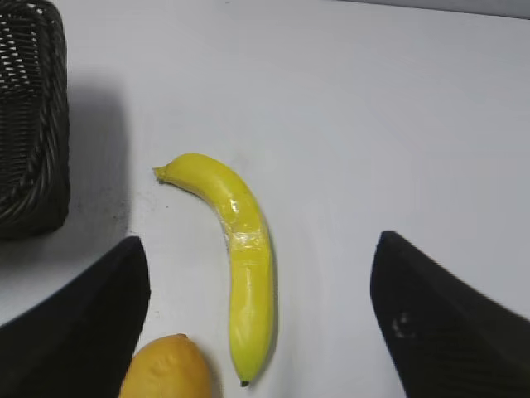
Q: Report the distance the banana at column 245, row 265 lies ahead of the fingertips along the gripper's heading. Answer in meters.
A: 0.145 metres
Q: Left of the end effector or right of it, where's the banana at column 245, row 265?
A: Left
